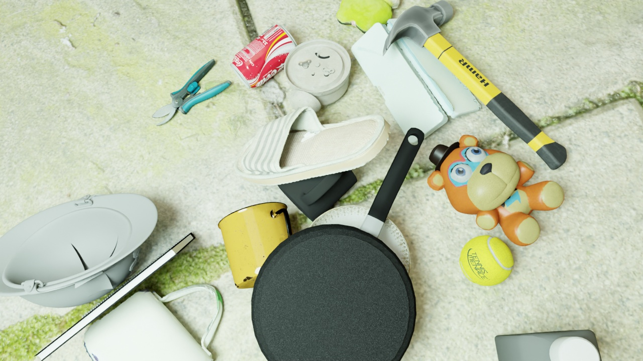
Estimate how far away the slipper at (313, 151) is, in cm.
63.6
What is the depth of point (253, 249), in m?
0.585
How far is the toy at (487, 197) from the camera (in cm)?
62.5
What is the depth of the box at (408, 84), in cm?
72.0
